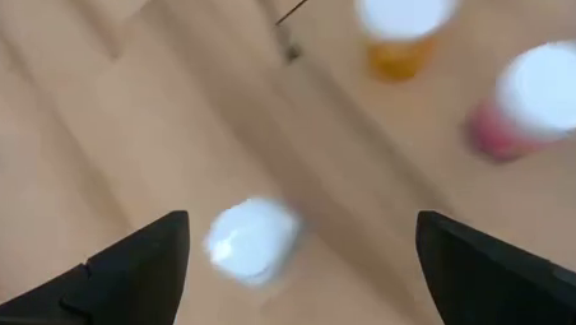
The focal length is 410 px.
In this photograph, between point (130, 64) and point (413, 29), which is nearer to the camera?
point (413, 29)

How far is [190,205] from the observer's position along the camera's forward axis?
32.0cm

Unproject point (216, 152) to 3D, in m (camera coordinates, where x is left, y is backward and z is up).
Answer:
(0.058, -0.324, 0.008)

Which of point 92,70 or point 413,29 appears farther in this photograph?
point 92,70

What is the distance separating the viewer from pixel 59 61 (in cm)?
36.8

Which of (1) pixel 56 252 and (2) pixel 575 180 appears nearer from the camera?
(2) pixel 575 180

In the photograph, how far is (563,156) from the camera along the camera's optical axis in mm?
240

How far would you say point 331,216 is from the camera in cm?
30.0

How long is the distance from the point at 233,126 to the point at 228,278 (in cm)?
11.6

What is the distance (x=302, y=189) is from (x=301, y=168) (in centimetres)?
1.5

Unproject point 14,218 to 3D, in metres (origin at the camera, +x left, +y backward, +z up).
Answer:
(0.239, -0.345, -0.049)

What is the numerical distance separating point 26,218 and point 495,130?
14.23 inches

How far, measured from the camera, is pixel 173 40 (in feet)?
1.151

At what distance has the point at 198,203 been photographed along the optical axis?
0.319 meters

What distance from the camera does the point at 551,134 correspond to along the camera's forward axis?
0.586 ft

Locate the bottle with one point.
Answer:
(252, 240)

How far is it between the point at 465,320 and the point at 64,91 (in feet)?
1.237

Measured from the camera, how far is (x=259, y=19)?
340mm
